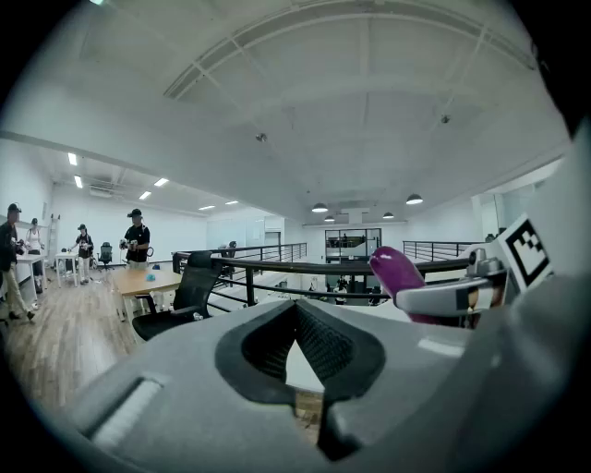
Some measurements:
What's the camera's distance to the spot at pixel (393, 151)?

5.5 feet

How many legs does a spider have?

A spider has eight legs.

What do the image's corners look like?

Dark, from fisheye vignetting

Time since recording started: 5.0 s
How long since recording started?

It has been 5.0 s since recording started.

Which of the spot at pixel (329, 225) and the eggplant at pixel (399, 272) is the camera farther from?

The spot at pixel (329, 225)

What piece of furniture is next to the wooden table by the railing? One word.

Chair

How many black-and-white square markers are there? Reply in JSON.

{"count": 1}

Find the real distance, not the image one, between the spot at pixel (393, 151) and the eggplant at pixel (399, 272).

8.2 feet

